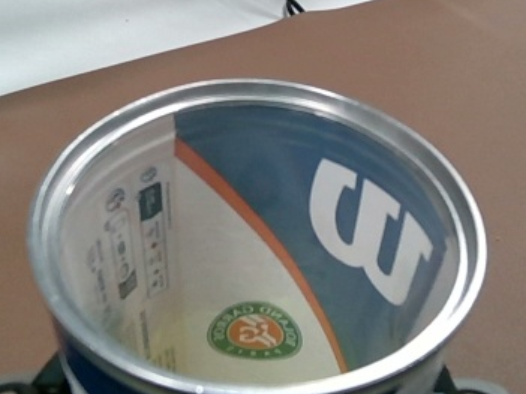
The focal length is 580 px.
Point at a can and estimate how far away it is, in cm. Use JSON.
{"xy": [255, 252], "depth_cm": 16.0}
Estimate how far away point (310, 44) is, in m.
0.576
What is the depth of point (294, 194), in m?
0.152
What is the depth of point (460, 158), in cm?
46.3
